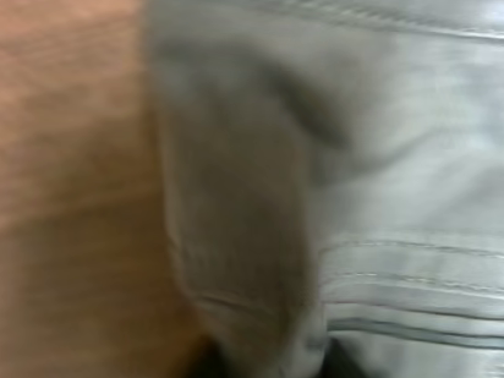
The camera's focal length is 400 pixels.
What translation, sideways and vertical only, points the jaws at the grey fabric seen at (418, 135), in millimeters? Format: JSON Positive means right and up.
Answer:
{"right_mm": 32, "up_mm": 49}
How far must the end effector move forward until its tips are level with the grey fabric seen at (418, 135), in millimeters? Format: JSON
Answer:
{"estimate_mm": 16}
